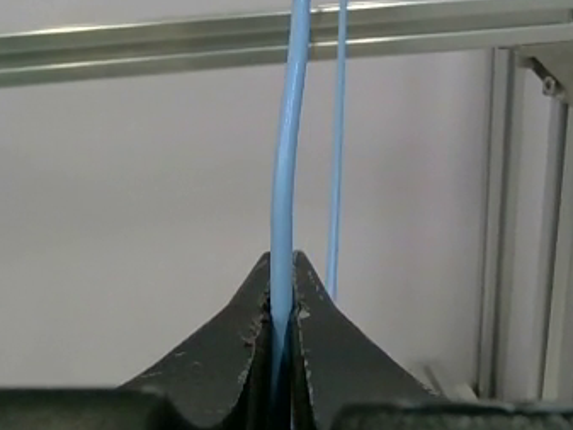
(1) What's the range from the camera to the surface at (476, 80)?
A. 28.5 in B. 14.7 in
Solution: A
(2) Which is the more faraway one, the surface at (87, 189) or the surface at (306, 374)?
A. the surface at (306, 374) B. the surface at (87, 189)
Solution: B
(3) At what distance from the camera does the surface at (191, 250) appear?
A. 6.5 in B. 3.0 in C. 30.2 in D. 14.0 in
Solution: C
(4) Find the real distance, not the image one, between the surface at (482, 323) and the surface at (544, 305).
A. 33.8 in B. 51.5 in C. 22.1 in D. 14.5 in
Solution: D
